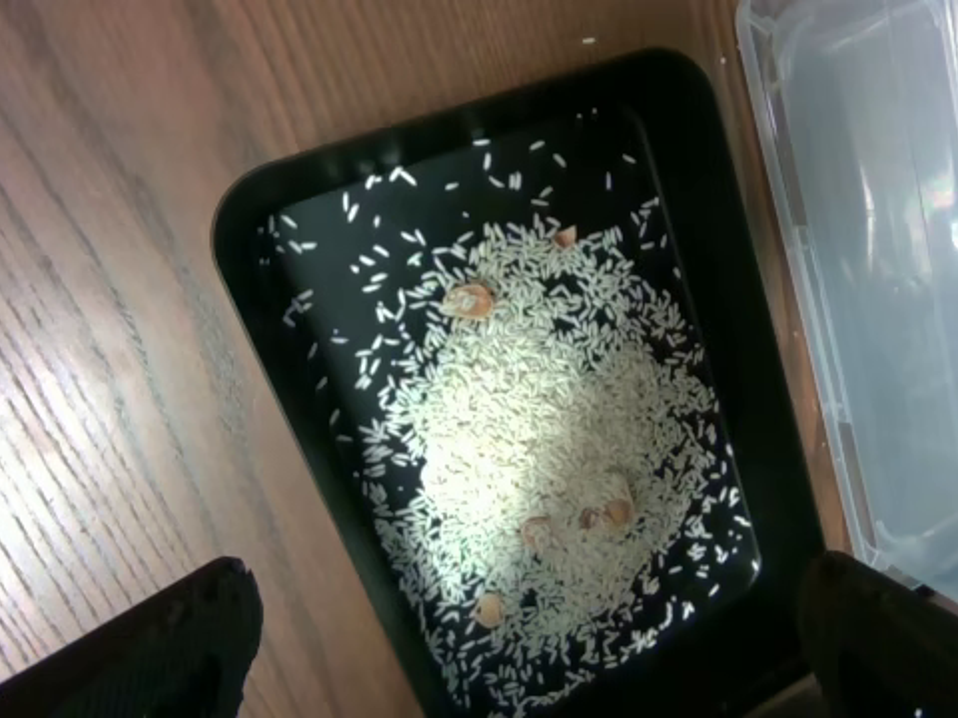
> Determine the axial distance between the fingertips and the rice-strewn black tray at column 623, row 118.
That'd be 22.4 cm.
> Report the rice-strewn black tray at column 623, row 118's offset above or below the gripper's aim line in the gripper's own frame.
Approximately 4.3 cm up.
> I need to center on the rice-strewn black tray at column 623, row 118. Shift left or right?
Pretty sure it's right.
